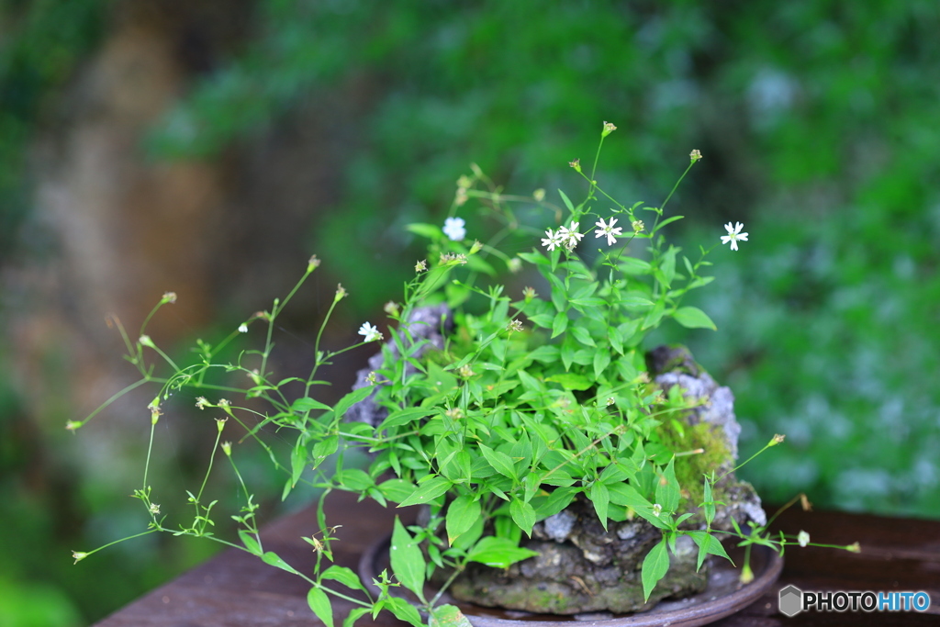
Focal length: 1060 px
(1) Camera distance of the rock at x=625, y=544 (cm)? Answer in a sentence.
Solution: From where the picture was taken, the rock at x=625, y=544 is about 47.9 cm away.
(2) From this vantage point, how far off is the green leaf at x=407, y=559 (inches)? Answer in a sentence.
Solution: The green leaf at x=407, y=559 lies at roughly 19.0 in from the camera.
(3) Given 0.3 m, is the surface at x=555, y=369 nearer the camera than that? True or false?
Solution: False
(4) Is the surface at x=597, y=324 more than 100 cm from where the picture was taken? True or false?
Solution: False
